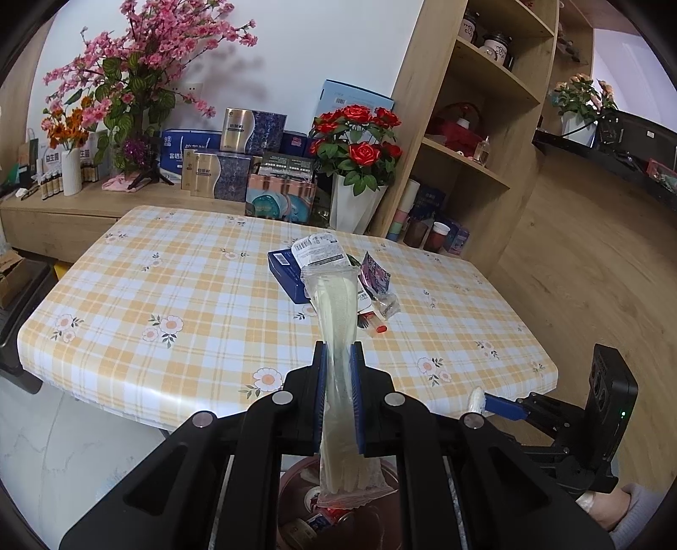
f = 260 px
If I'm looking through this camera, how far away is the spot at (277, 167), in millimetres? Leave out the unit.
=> 787
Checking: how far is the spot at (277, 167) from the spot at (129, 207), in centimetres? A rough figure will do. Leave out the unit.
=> 53
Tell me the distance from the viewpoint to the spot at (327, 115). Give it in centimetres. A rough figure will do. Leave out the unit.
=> 69
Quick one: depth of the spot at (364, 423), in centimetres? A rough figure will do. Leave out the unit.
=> 7
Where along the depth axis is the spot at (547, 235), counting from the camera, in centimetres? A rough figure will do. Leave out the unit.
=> 69
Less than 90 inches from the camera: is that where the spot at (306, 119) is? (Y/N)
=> Y
